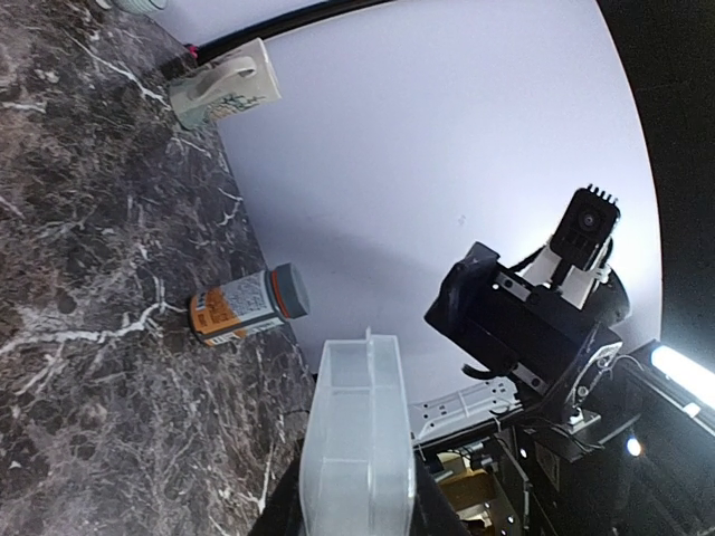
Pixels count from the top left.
Input: Which is farther away in this picture, point (297, 380) or point (102, 389)?
Output: Point (297, 380).
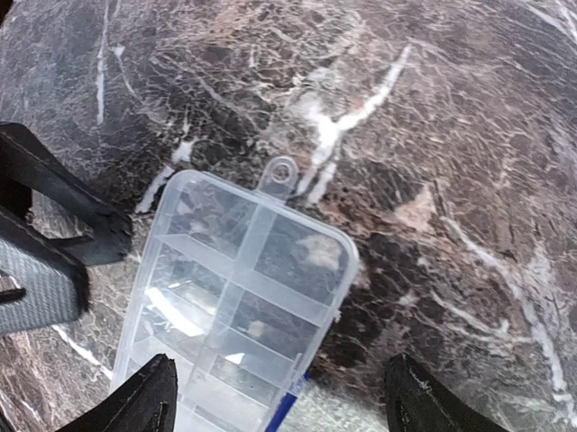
Input: Which is farther away in this picture, point (140, 148) or point (13, 198)?
Output: Point (140, 148).
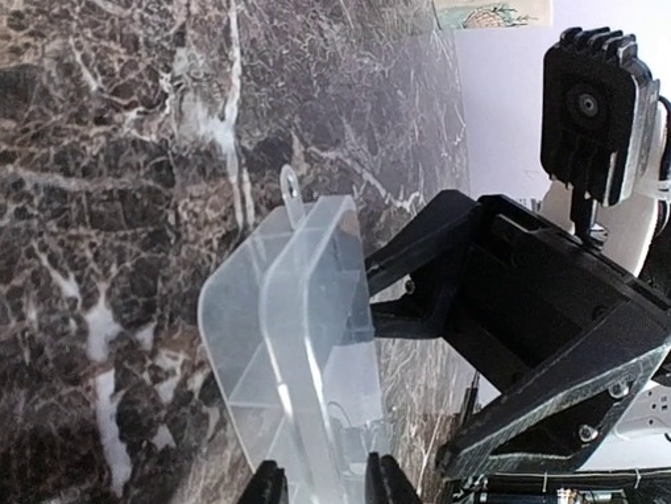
Input: Which is farther away in this picture, point (473, 265) or point (269, 495)?
Output: Point (473, 265).
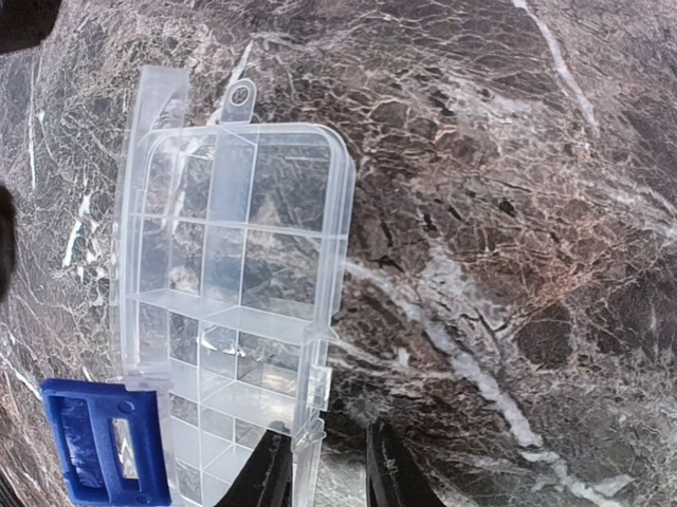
Input: Which is farther away in this picture, point (608, 470) or point (148, 196)?
Output: Point (148, 196).
